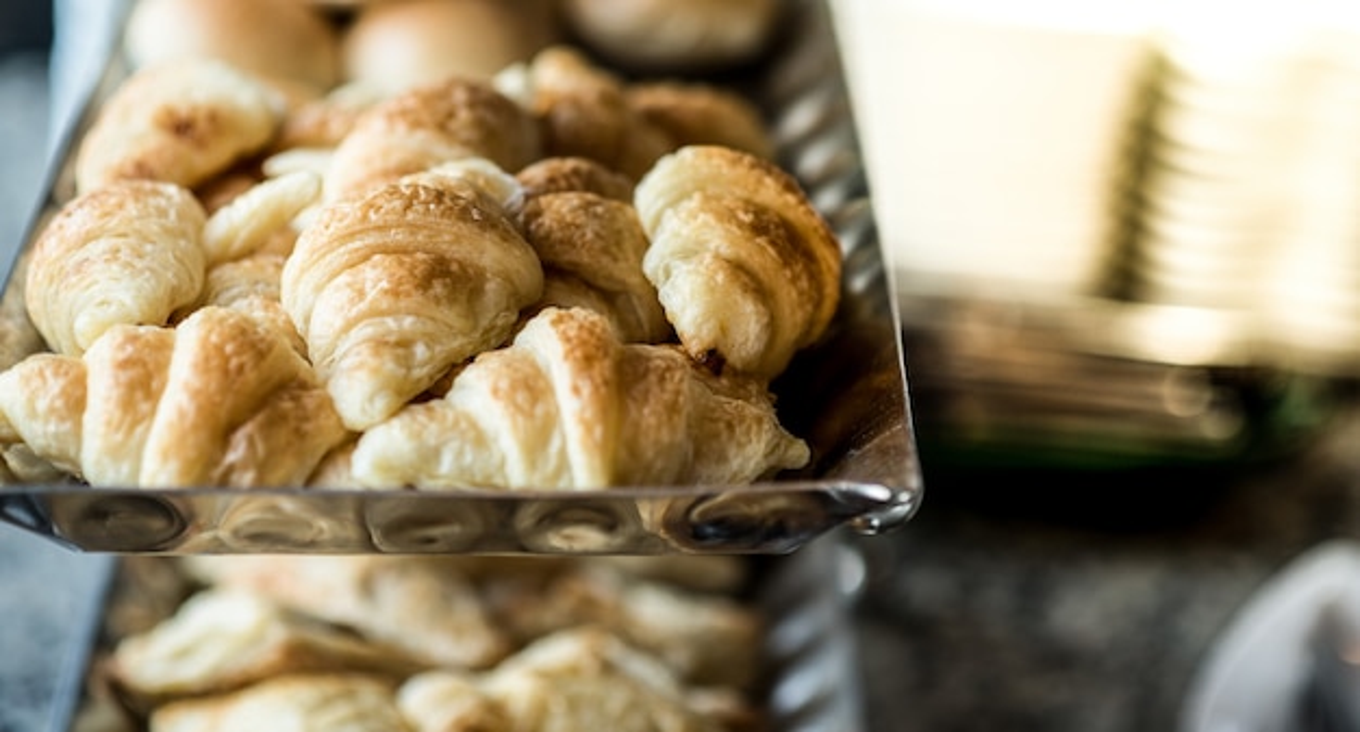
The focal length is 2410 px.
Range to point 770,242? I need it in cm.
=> 65.0 cm.
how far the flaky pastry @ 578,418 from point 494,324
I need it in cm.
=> 4.7 cm.
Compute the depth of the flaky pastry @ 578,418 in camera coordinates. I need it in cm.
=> 57.6 cm.
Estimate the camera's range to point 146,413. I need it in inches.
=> 22.7 in.
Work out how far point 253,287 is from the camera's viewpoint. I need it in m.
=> 0.630 m.
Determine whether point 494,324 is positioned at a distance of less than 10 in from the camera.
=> No.
